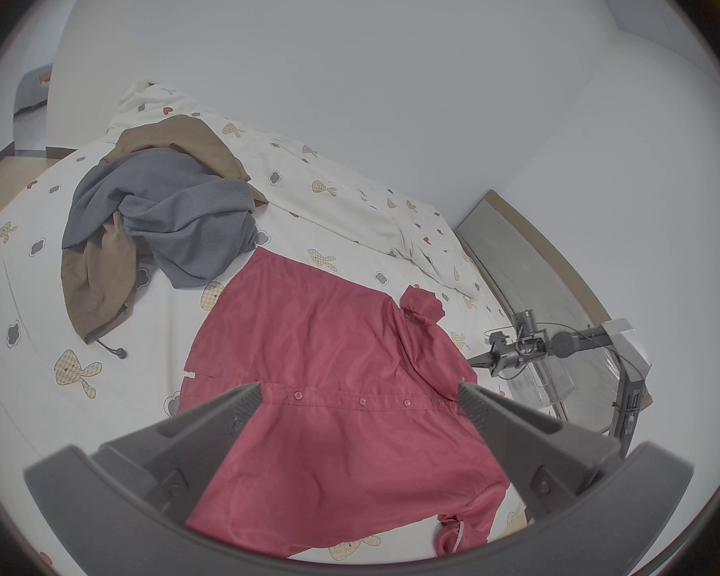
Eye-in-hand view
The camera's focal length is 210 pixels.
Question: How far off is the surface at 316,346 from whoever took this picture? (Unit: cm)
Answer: 33.5 cm

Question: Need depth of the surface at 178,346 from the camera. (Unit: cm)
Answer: 22.3 cm

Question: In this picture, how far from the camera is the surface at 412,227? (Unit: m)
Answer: 0.836 m

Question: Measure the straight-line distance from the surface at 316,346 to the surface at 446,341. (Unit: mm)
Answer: 286 mm

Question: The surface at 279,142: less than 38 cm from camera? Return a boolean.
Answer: False

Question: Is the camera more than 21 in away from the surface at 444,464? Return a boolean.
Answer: False

